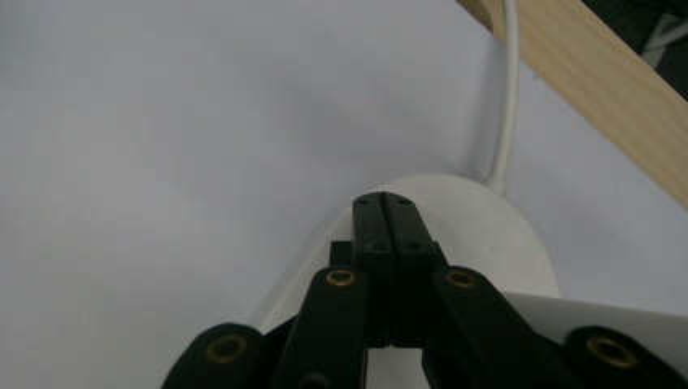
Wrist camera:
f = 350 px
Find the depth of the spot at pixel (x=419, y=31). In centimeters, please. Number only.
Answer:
17.4
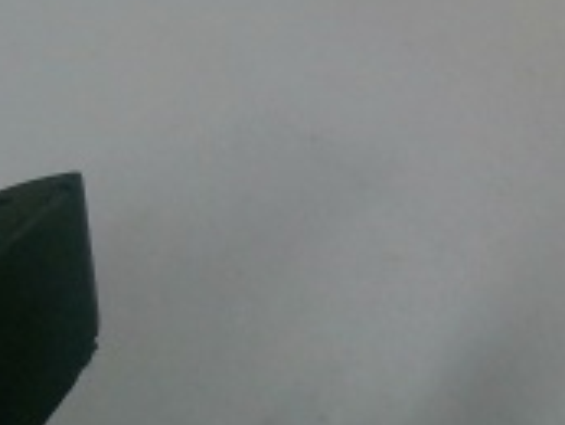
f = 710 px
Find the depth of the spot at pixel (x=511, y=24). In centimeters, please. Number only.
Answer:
23.0
